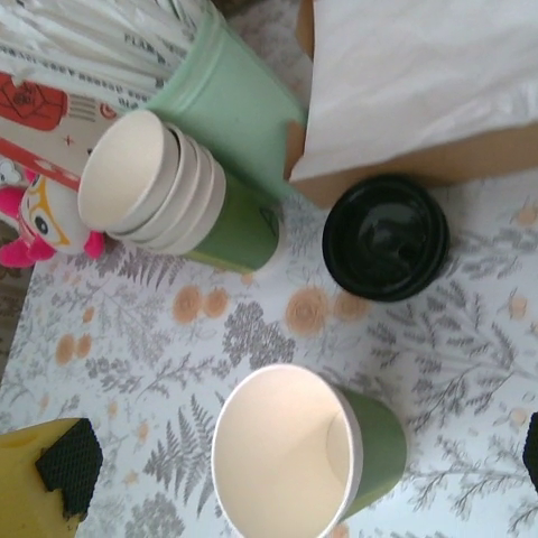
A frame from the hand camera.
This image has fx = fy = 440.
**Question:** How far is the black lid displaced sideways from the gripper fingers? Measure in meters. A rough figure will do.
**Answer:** Right by 0.06 m.

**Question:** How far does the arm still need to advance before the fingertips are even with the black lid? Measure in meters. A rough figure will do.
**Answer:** Approximately 0.23 m.

